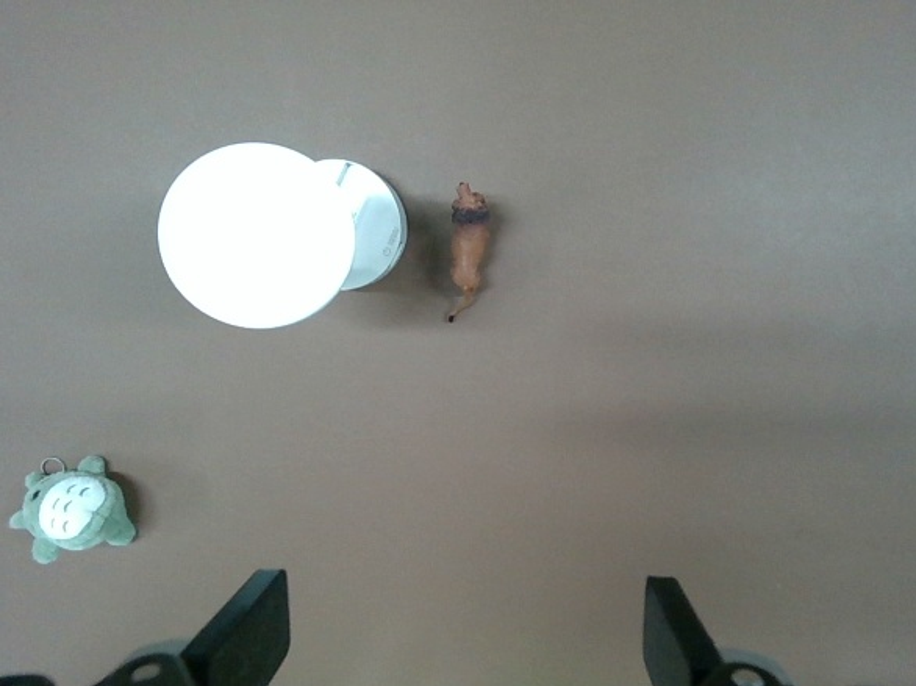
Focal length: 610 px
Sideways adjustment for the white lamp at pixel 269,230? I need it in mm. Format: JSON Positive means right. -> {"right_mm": -135}
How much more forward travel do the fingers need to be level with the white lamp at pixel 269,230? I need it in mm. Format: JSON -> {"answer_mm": 220}
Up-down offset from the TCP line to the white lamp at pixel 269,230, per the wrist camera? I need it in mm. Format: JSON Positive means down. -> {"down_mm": -137}
